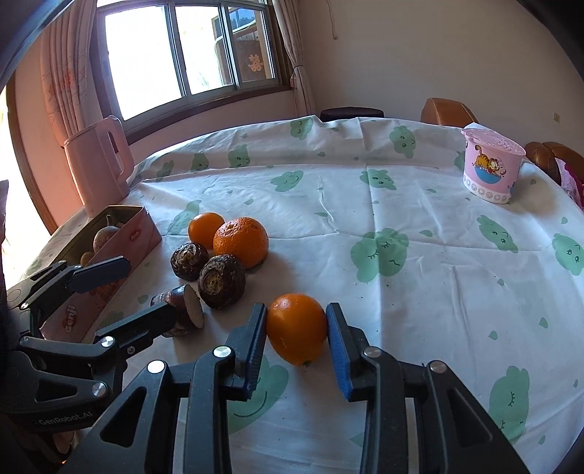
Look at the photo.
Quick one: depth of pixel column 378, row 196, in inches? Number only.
9.4
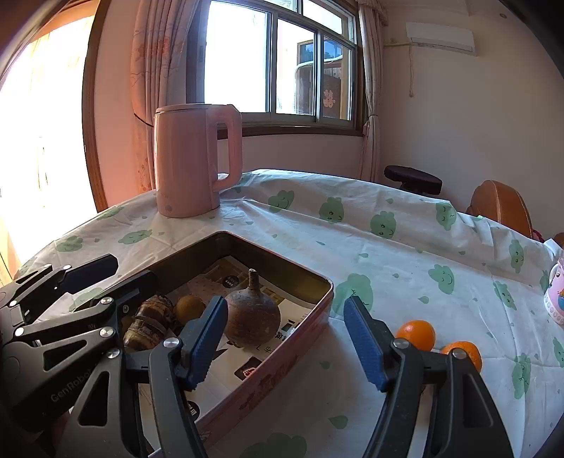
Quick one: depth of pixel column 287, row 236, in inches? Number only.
12.4
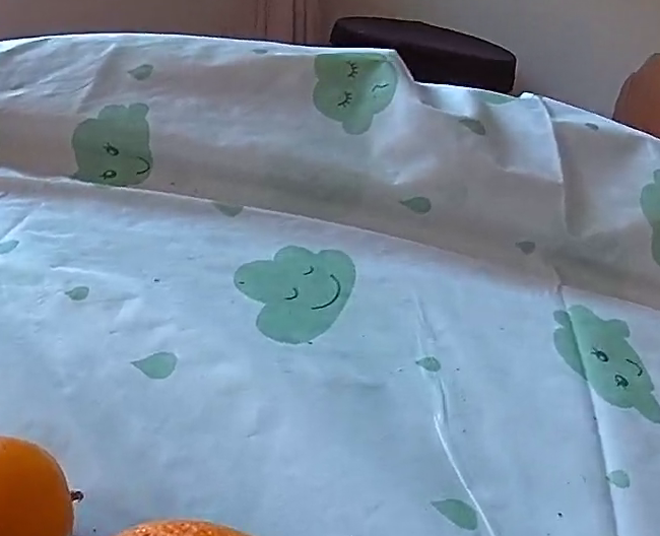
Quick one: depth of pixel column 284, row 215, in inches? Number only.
11.2
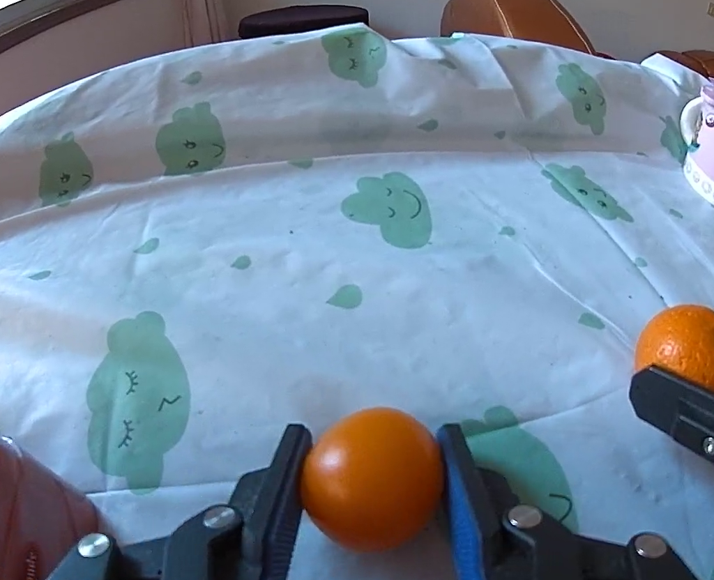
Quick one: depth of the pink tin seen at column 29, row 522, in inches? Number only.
2.8
